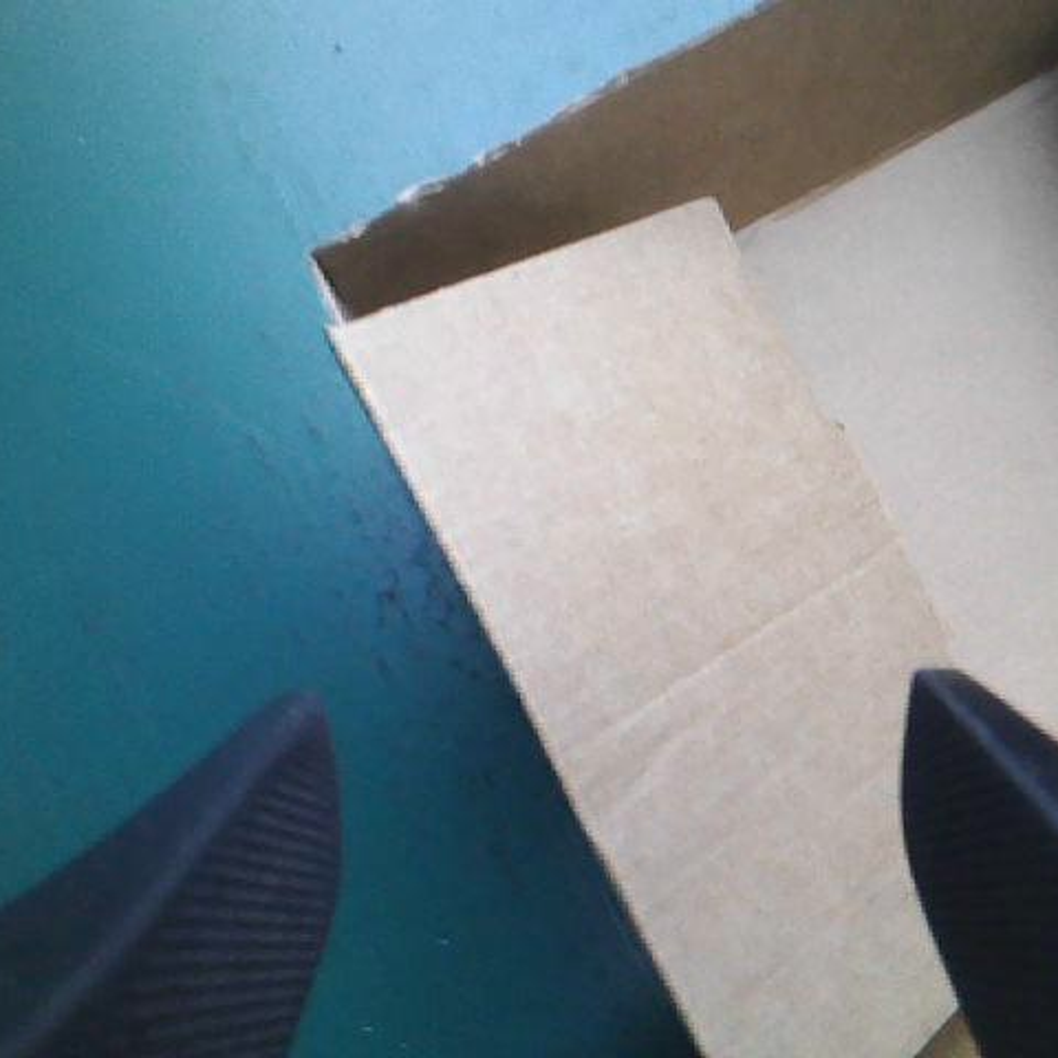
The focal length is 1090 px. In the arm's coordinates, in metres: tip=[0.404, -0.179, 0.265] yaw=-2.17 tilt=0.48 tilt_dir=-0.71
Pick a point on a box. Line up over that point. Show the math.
Box: pixel (829, 364)
Going straight down, the gripper lands at: (594, 701)
Error right in the picture ≈ 0.075 m
Error up in the picture ≈ 0.084 m
Picture right, in the arm's axes = (cos(yaw), sin(yaw)) = (cos(-2.17), sin(-2.17)) = (-0.564, -0.826)
Picture up, in the arm's axes = (-sin(yaw), cos(yaw)) = (0.826, -0.564)
Move = error right × picture right + error up × picture up = 0.075 × (-0.564, -0.826) + 0.084 × (0.826, -0.564) = (0.027, -0.109) m
New position = tip + move = (0.404, -0.179) + (0.027, -0.109) = (0.431, -0.288) m
Distance to move = √(0.027² + (-0.109)²) = 0.112 m
Lined up before the move (within 0.02 m)? 0.112 ≥ 0.02, so no
